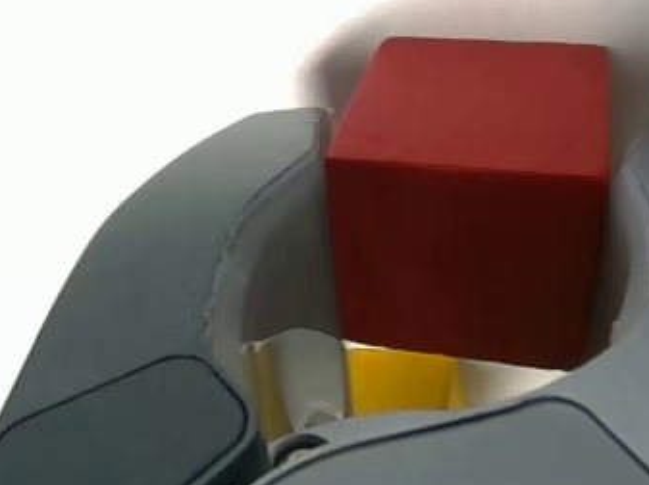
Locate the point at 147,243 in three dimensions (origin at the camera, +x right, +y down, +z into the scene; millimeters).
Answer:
(-21, 0, 90)

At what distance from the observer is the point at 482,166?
3.97 inches

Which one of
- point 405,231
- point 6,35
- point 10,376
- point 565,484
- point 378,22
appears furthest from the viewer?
point 10,376

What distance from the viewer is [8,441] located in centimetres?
7.1

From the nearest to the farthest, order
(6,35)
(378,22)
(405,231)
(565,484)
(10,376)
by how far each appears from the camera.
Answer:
(565,484) < (405,231) < (378,22) < (6,35) < (10,376)

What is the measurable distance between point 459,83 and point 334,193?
0.03 metres

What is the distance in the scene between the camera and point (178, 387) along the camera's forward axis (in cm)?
7.3

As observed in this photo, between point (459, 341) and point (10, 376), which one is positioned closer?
point (459, 341)

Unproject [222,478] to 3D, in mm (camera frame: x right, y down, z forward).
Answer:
(-9, 20, 67)

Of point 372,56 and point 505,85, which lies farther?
point 372,56

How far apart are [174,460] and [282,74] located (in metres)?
0.10

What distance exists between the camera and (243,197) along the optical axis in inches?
3.75

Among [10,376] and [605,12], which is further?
[10,376]

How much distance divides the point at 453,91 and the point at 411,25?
0.079 ft

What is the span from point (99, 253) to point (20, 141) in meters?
0.11

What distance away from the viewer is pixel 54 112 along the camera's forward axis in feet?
0.57

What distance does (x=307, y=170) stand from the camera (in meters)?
0.10

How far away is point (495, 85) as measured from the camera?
11.7 centimetres

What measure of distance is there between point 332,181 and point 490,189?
2.2 cm

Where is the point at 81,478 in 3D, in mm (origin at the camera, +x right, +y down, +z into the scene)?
(-21, 20, 67)

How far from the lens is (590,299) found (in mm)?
108

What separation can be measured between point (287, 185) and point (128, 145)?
0.09 m

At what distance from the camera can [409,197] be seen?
0.11 metres
